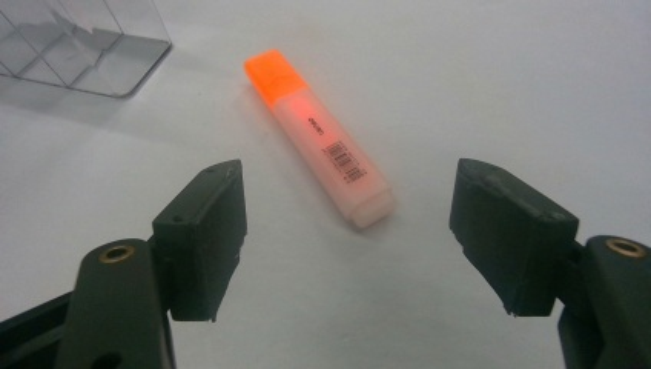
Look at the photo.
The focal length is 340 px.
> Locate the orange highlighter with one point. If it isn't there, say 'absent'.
column 320, row 139
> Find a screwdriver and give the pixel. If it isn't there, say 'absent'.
absent
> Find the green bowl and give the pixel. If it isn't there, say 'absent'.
absent
